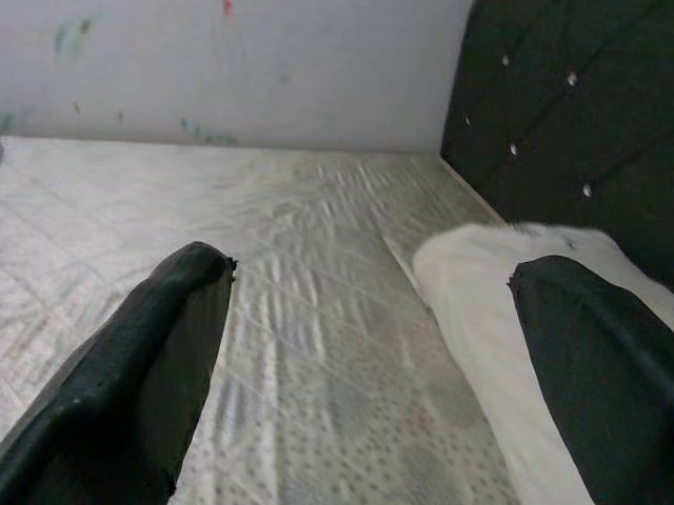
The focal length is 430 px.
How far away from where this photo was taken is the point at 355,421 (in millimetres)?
546

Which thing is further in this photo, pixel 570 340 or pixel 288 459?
pixel 288 459

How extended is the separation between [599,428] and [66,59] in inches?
59.16

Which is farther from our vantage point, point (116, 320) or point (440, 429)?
point (440, 429)

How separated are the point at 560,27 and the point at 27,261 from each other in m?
1.120

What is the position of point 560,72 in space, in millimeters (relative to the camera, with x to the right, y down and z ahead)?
(456, -357, 875)

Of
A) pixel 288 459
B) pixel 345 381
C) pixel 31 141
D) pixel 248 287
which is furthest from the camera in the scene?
pixel 31 141

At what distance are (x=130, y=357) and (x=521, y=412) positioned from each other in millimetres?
500

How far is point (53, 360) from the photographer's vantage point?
58.2cm

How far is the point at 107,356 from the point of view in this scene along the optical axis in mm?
61

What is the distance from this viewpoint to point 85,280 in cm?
73.2

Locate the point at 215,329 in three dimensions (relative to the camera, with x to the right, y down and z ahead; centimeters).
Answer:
(-2.7, 1.8, 9.3)

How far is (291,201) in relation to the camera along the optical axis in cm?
106.3

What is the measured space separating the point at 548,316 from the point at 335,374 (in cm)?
54.7

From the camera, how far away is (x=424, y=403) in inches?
22.98

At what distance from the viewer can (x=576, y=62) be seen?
83.3 cm

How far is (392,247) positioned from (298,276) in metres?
0.234

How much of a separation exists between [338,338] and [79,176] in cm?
83.3

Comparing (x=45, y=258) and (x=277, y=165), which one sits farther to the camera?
(x=277, y=165)

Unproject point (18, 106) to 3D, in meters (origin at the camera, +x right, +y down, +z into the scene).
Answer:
(-0.932, -0.408, 1.254)

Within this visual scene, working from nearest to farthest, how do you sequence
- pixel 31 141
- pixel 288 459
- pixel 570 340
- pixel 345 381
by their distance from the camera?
pixel 570 340, pixel 288 459, pixel 345 381, pixel 31 141

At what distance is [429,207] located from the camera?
1.102 meters

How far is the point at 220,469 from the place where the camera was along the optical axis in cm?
47.5
